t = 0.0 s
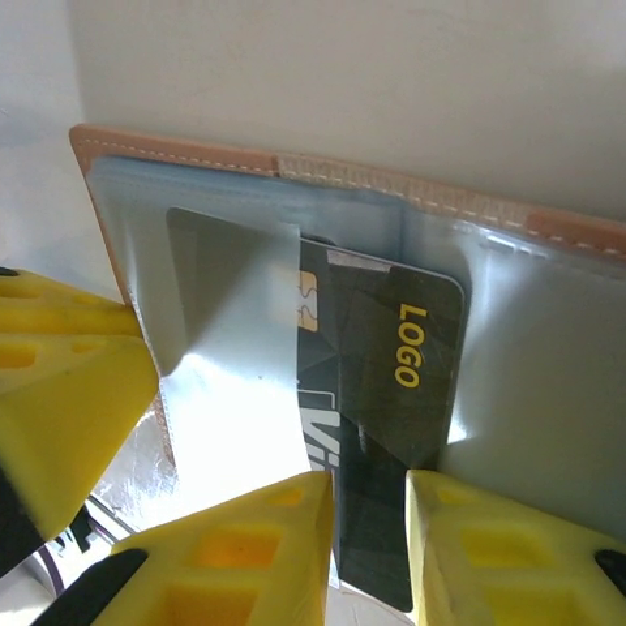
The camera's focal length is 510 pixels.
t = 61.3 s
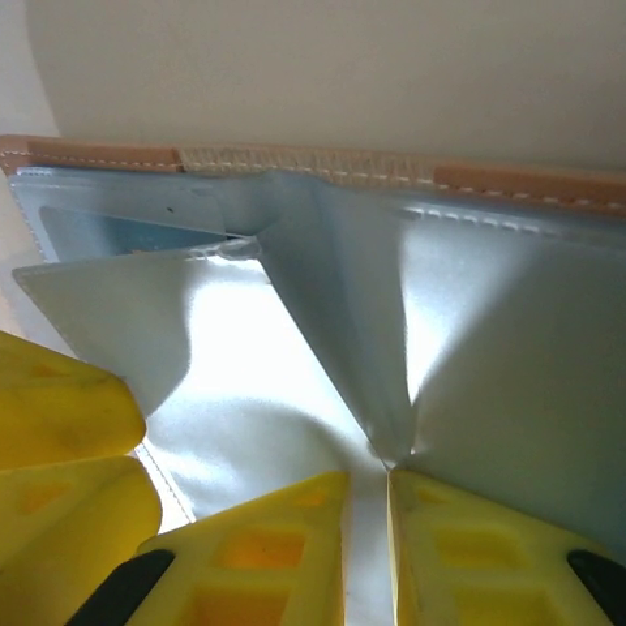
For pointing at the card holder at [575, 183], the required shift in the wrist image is up.
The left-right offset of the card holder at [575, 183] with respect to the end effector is 2 cm right.
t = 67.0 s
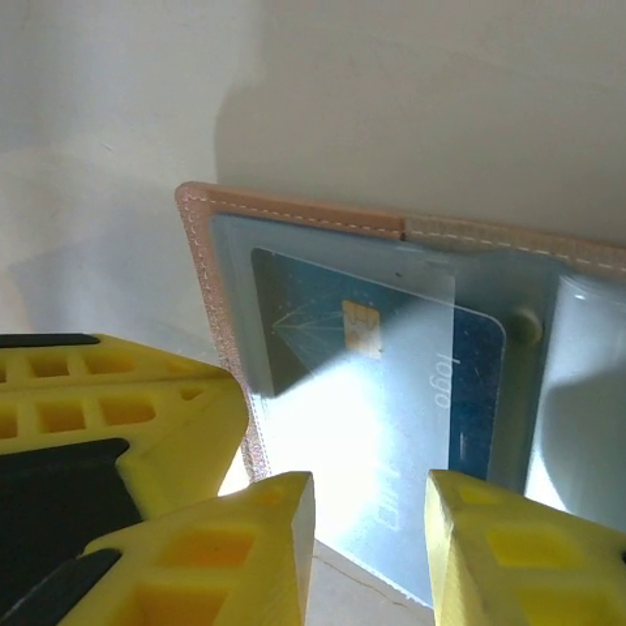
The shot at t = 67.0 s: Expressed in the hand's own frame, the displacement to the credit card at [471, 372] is 2 cm right, 3 cm up and 0 cm forward.
